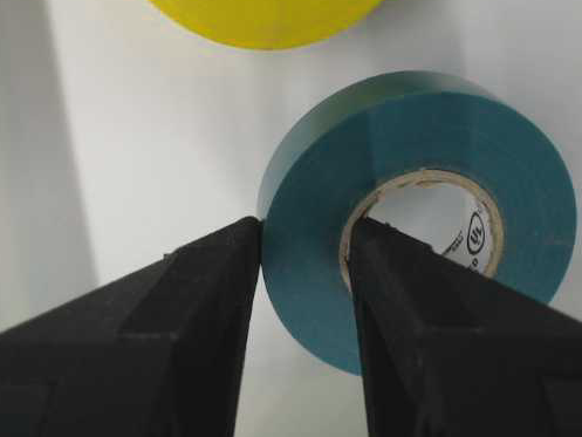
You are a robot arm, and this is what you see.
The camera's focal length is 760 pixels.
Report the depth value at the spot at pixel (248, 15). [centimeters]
~17.3 centimeters
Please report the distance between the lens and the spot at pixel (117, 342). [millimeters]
~90 millimeters
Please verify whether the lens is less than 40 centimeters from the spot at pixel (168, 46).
Yes
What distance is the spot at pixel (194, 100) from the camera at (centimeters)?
~19.6 centimeters
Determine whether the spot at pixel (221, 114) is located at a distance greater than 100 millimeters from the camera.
Yes
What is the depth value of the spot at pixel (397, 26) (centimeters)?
~19.7 centimeters
